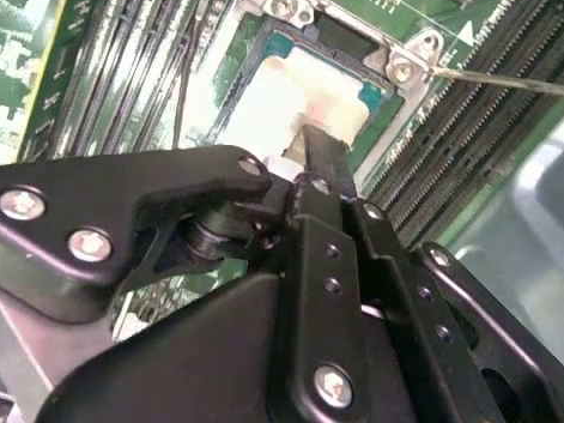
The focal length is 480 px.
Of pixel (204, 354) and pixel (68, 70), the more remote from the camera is pixel (68, 70).
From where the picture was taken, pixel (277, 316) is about 7.9 cm away.
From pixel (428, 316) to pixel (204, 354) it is 4.3 cm.
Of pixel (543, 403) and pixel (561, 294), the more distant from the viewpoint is pixel (561, 294).
